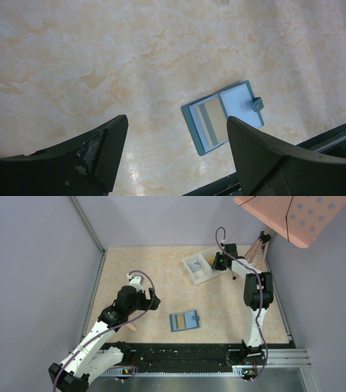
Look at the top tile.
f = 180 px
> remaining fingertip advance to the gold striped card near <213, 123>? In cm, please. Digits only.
10.5
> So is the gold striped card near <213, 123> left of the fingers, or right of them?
right
